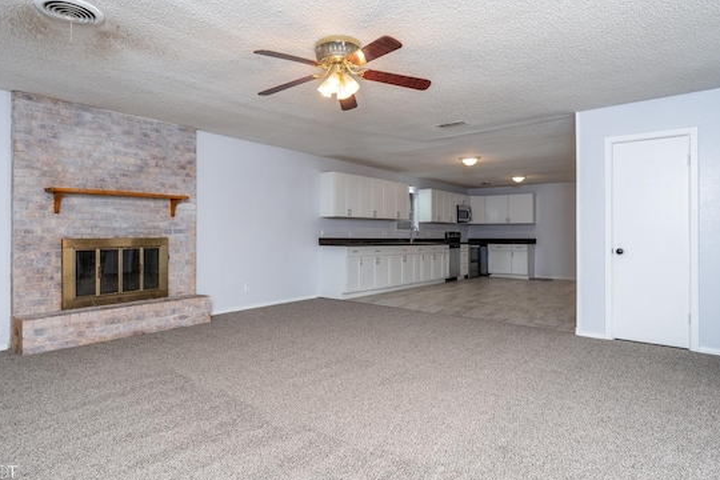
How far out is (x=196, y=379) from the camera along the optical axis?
125 inches

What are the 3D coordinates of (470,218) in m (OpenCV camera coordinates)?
(2.91, -0.60, 11.60)

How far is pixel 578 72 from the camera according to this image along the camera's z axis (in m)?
3.56

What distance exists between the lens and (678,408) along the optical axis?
111 inches

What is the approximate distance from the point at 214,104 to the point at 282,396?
3.00 meters

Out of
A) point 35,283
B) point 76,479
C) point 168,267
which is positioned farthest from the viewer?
point 168,267

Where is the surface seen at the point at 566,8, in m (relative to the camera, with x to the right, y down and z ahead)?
(1.19, -1.35, 2.52)

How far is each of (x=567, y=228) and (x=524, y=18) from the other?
29.7ft

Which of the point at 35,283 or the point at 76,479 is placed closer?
the point at 76,479

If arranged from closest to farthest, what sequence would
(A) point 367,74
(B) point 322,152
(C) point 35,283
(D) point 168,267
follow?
1. (A) point 367,74
2. (C) point 35,283
3. (D) point 168,267
4. (B) point 322,152

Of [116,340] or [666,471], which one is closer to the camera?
[666,471]

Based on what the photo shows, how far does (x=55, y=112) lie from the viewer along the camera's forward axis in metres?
4.13

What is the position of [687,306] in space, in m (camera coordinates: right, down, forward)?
(3.10, 0.62, 4.28)

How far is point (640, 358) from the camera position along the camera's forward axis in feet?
13.0

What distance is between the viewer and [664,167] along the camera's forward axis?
434cm

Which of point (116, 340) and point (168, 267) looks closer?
point (116, 340)

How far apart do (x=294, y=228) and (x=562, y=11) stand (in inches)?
197

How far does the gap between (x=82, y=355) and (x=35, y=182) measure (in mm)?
1786

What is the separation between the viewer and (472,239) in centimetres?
1184

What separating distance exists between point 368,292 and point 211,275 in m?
3.03

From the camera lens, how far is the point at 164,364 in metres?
3.49

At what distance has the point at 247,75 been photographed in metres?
3.51

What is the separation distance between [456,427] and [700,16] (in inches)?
112
